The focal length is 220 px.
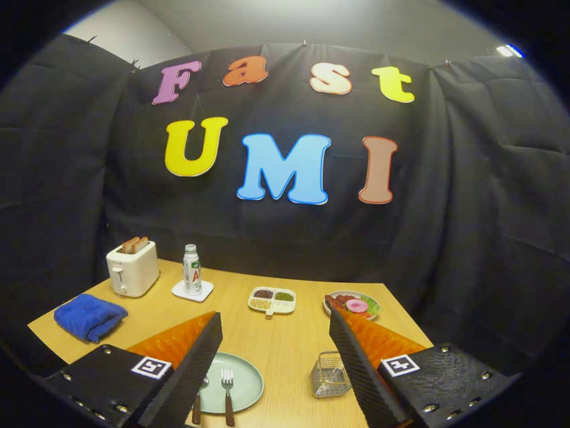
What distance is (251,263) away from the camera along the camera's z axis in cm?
90.3

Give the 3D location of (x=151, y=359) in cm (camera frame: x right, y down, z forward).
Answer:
(-5.6, 6.9, 5.9)

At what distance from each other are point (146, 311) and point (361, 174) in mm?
941

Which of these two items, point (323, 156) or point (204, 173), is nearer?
point (323, 156)

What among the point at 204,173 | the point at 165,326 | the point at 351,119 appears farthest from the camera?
the point at 204,173

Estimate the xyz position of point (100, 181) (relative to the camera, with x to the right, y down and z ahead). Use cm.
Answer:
(-118.5, -27.0, 103.4)

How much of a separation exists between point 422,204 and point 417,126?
1.268 ft

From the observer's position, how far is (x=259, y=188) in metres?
0.86

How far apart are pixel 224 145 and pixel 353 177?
21.63 inches

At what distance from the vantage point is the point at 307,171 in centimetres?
83.1

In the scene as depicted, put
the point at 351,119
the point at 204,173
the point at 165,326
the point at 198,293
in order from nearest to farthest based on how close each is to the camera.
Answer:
the point at 165,326
the point at 198,293
the point at 351,119
the point at 204,173

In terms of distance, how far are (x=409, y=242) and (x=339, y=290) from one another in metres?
0.36

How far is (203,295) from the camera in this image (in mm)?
667

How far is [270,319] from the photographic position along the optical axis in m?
0.59

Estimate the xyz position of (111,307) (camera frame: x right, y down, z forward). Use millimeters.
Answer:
(-479, 288, 408)

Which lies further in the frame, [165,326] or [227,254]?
[227,254]

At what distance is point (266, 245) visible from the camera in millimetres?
886

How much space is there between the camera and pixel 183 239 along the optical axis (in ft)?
3.08

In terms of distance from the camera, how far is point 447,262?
69.7 cm

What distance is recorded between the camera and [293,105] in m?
0.81

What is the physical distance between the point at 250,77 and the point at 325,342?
47.86 inches

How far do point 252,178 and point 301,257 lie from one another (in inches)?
16.38

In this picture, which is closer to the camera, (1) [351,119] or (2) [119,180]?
(1) [351,119]
